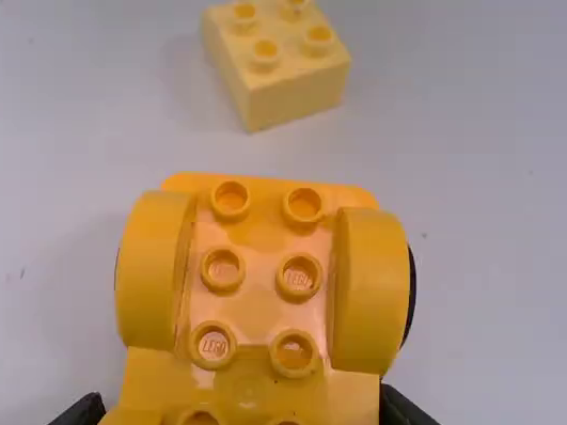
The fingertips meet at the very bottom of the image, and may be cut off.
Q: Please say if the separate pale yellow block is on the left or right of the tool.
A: Right
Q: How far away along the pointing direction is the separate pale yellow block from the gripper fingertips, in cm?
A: 6 cm
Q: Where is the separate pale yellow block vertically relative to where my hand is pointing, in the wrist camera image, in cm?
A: Up by 7 cm
